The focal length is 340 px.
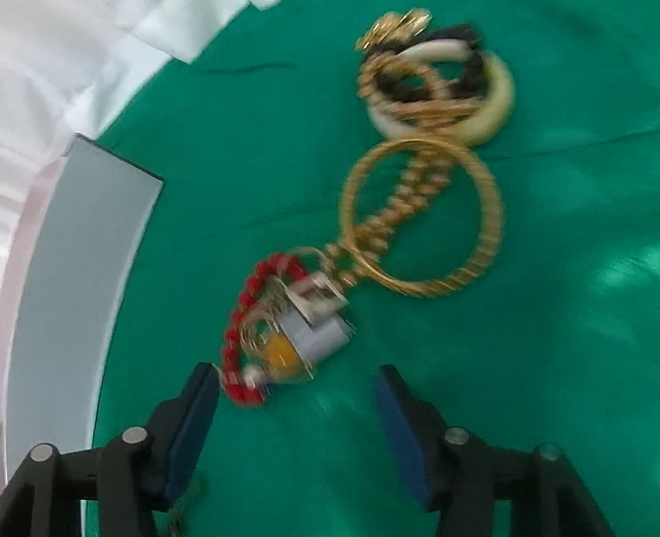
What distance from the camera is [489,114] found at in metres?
0.129

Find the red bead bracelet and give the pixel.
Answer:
[240, 333]

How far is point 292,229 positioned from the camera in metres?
0.180

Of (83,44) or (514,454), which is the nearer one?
(514,454)

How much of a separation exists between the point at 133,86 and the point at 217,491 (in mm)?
574

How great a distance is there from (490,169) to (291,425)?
148 millimetres

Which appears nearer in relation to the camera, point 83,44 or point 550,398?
point 550,398

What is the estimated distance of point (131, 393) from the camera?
0.711 feet

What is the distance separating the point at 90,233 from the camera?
8.88 inches

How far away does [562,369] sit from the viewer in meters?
0.096

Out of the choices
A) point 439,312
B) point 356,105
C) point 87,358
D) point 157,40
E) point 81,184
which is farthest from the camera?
point 157,40

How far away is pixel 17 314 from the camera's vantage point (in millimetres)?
174

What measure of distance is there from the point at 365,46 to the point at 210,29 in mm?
277

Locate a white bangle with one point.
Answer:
(490, 116)

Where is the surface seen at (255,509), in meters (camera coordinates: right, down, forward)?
(-0.035, 0.124, 0.136)

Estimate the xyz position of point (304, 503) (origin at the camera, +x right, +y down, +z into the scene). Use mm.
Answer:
(-9, 108, 127)

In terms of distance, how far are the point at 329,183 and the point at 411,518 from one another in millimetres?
165

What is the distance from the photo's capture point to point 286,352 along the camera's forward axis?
144 mm

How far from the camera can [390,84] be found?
5.95 inches

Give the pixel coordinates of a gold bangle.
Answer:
[425, 219]
